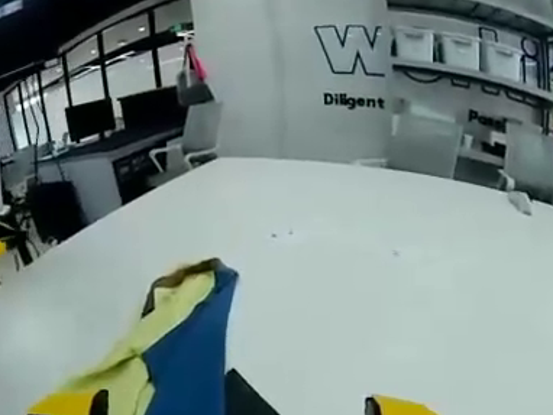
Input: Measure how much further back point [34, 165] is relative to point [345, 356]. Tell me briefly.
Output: 195.2 cm, approximately.
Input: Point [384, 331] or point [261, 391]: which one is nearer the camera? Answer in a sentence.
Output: Point [261, 391] is closer to the camera.
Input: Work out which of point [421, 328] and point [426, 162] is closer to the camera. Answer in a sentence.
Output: Point [421, 328] sits closer.
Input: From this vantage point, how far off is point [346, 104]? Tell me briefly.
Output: Maybe 256.2 cm.
